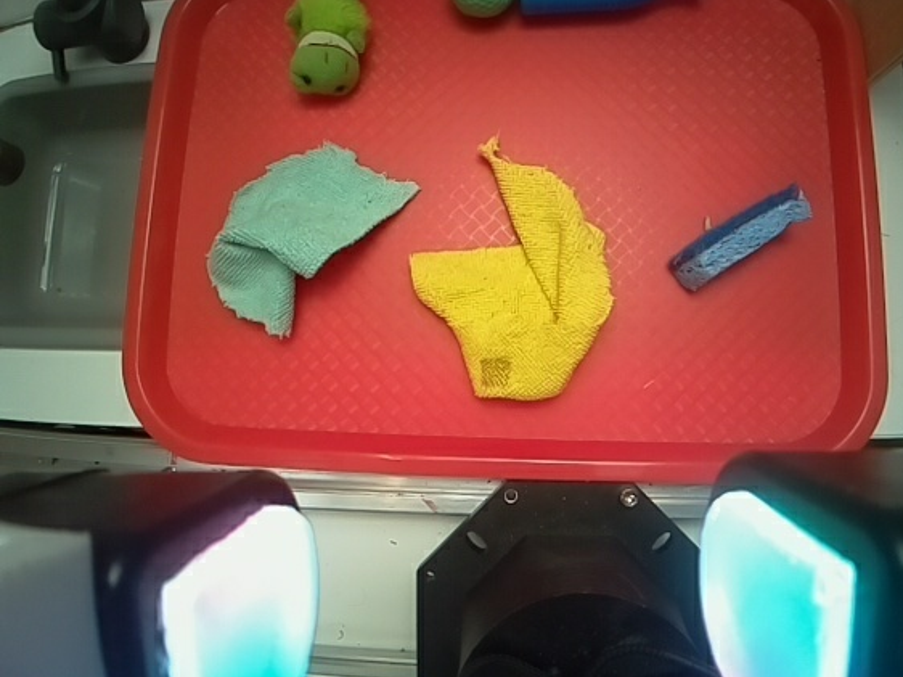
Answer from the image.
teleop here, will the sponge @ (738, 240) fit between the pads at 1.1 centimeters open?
Nope
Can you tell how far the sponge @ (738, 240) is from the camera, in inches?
Roughly 10.2 inches
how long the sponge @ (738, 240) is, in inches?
Roughly 2.9 inches
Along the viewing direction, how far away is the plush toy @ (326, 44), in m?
Roughly 0.283 meters
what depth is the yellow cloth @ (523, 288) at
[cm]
Roughly 27.8 centimeters
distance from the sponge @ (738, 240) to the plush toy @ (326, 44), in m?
Roughly 0.240 meters
